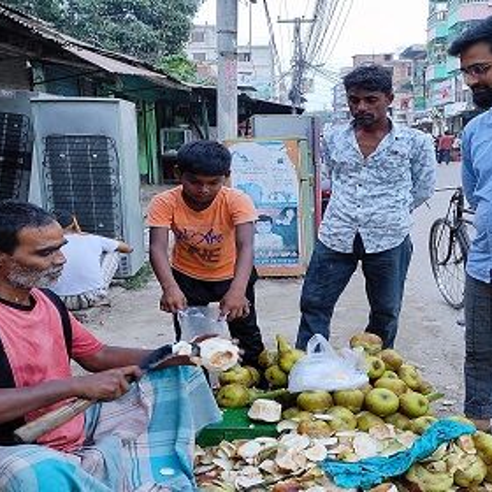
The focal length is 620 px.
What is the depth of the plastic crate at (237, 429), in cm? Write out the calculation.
Edges: (198, 435), (277, 423)
Real span ≈ 34.6 cm
Apparent span = √((277 - 198)² + (435 - 423)²) = 80 px
Distance = focal length × real span / apparent span = 620 × 34.6 / 80 = 268.1 cm
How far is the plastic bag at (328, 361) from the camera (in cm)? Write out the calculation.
Edges: (290, 370), (368, 369)
Real span ≈ 35.9 cm
Apparent span = √((368 - 290)² + (370 - 369)²) = 78 px
Distance = focal length × real span / apparent span = 620 × 35.9 / 78 = 285.4 cm
